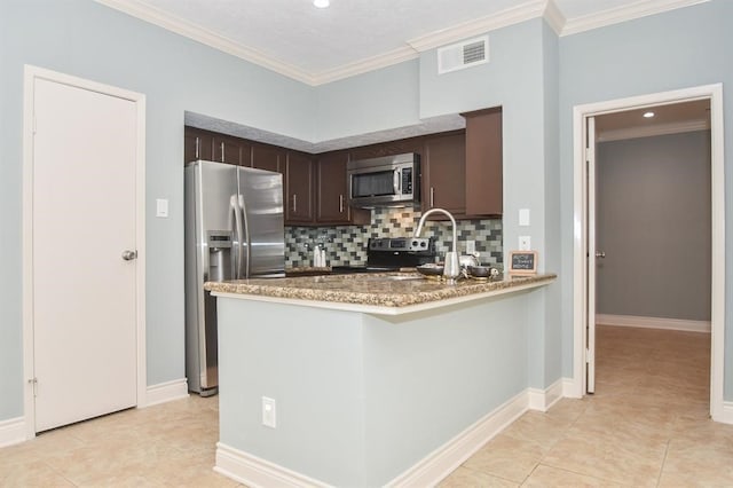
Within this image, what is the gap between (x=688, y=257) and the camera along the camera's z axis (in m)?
6.28

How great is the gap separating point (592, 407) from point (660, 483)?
1.13 meters

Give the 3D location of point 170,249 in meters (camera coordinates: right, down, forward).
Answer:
(-1.39, 0.04, 3.52)

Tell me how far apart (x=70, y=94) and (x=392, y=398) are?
8.52 ft

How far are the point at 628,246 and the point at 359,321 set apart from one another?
19.6ft

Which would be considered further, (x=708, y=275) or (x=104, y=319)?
(x=708, y=275)

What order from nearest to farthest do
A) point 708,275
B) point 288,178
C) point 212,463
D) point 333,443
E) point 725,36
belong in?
point 333,443, point 212,463, point 725,36, point 288,178, point 708,275

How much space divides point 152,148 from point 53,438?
1884mm

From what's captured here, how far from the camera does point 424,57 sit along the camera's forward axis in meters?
3.97

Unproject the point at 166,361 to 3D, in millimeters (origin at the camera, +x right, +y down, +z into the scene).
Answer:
(-1402, 823, 3488)

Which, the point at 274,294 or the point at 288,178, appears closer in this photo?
the point at 274,294

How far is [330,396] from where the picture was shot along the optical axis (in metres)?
1.99

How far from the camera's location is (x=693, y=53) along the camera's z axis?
317 cm

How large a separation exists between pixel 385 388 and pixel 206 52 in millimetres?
3011

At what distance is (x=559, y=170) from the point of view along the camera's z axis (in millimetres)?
3623

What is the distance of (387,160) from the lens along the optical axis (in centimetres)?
459

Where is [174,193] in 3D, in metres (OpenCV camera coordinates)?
(-1.37, -0.37, 3.56)

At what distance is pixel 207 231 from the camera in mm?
3613

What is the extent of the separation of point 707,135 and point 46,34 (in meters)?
6.78

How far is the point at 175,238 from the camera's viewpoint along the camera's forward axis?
356cm

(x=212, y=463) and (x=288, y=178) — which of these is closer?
(x=212, y=463)

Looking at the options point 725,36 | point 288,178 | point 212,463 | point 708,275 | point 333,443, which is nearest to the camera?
point 333,443

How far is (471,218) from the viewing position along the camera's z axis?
13.9 ft
